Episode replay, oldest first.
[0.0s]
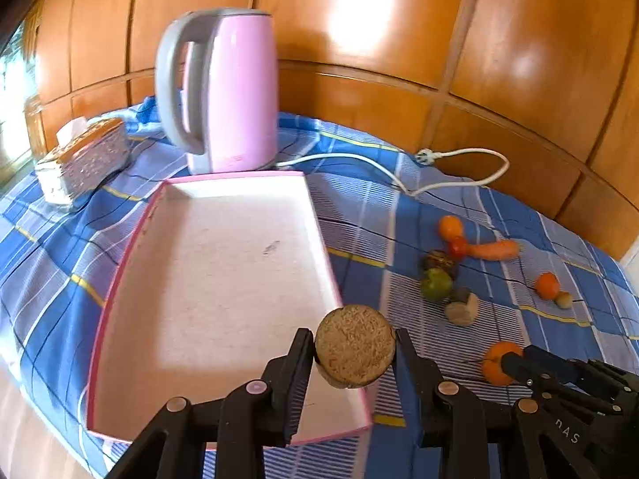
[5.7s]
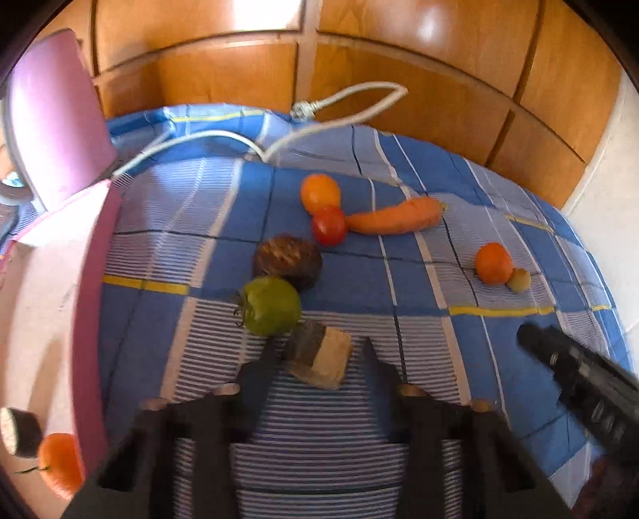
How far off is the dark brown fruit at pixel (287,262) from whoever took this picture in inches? approximately 5.6 inches
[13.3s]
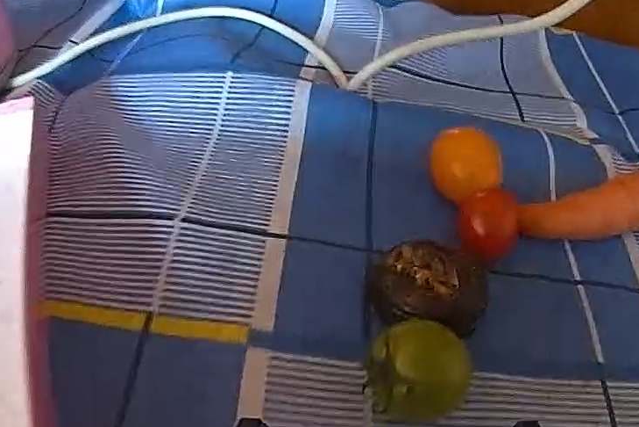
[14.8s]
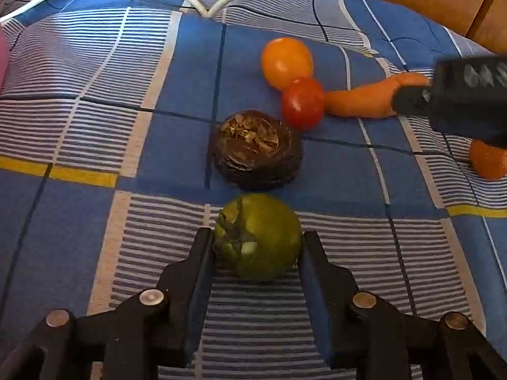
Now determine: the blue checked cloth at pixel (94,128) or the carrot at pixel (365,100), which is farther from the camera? the carrot
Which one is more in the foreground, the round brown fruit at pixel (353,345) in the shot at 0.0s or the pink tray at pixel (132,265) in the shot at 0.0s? the round brown fruit
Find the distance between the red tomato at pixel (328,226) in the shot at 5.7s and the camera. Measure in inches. approximately 6.7 inches
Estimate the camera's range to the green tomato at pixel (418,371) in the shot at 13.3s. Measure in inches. approximately 6.1 inches
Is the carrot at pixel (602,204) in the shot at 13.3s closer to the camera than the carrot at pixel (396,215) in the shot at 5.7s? no
